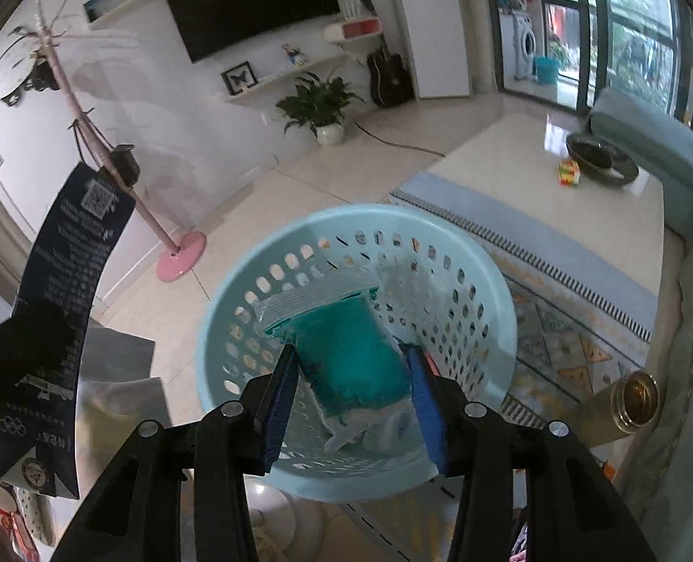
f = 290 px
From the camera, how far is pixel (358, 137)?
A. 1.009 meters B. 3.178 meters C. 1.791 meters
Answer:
C
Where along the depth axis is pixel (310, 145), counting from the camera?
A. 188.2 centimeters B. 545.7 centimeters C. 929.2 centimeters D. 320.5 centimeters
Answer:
A
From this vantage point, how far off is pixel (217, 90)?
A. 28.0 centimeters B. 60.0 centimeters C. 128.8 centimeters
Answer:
C
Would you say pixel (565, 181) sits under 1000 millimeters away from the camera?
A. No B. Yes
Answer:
B
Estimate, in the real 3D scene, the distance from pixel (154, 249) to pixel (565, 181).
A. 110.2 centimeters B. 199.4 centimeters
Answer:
B
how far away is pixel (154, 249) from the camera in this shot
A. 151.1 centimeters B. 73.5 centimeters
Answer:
A
